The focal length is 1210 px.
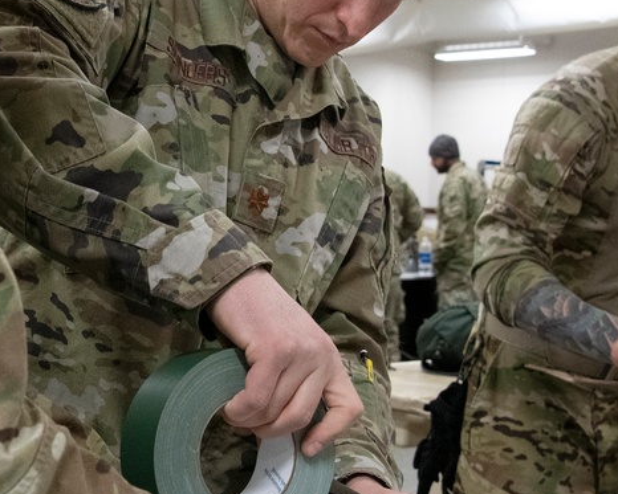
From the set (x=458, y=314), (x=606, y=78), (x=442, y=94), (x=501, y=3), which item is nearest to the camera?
(x=606, y=78)

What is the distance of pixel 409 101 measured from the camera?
51.7ft

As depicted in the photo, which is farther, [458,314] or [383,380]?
[458,314]

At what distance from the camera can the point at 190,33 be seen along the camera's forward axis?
1.63 metres

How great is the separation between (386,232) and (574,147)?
112 centimetres

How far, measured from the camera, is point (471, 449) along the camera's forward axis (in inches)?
117

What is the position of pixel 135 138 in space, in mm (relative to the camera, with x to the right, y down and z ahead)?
(-156, -98, 1079)

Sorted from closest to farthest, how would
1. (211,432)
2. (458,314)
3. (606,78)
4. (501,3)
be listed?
1. (211,432)
2. (606,78)
3. (458,314)
4. (501,3)

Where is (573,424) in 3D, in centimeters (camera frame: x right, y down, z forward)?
(61, 41, 287)

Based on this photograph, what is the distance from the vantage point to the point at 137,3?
61.8 inches

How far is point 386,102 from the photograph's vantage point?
50.8ft

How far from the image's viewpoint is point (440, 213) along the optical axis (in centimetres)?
1053

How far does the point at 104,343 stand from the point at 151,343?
6 centimetres

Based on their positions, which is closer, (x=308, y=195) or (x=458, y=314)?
(x=308, y=195)

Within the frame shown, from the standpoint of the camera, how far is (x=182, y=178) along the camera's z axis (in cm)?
106

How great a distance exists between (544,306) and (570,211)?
312mm

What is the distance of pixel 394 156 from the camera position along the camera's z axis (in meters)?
15.8

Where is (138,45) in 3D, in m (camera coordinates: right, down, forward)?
(-0.22, -0.27, 1.57)

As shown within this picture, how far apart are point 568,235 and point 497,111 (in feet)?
42.2

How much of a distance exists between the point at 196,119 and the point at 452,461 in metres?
1.72

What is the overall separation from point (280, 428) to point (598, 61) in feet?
7.12

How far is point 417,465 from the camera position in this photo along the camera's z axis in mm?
3158
